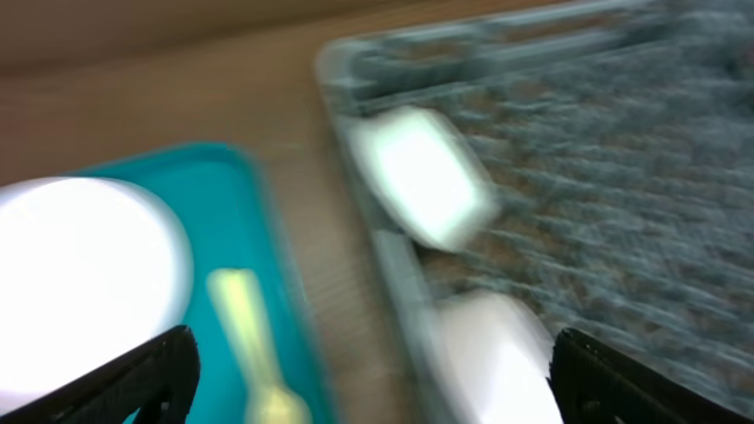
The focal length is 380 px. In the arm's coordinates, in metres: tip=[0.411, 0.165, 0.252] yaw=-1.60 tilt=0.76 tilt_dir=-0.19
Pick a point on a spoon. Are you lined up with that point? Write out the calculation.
Spoon: at (276, 406)
Spot straight below the gripper: (328, 340)
Offset right in the image ≈ -0.041 m
Offset up in the image ≈ -0.050 m
Image right, in the arm's axes = (cos(yaw), sin(yaw)) = (cos(-1.60), sin(-1.60)) = (-0.029, -1.000)
Image up, in the arm's axes = (-sin(yaw), cos(yaw)) = (1.000, -0.029)
Move = offset right × image right + offset up × image up = -0.041 × (-0.029, -1.000) + (-0.050) × (1.000, -0.029) = (-0.049, 0.042) m
Target = tip + move = (0.411, 0.165) + (-0.049, 0.042) = (0.362, 0.207) m
Distance to move = √((-0.049)² + 0.042²) = 0.065 m
Lined up (within 0.02 m)? 0.065 ≥ 0.02, so no
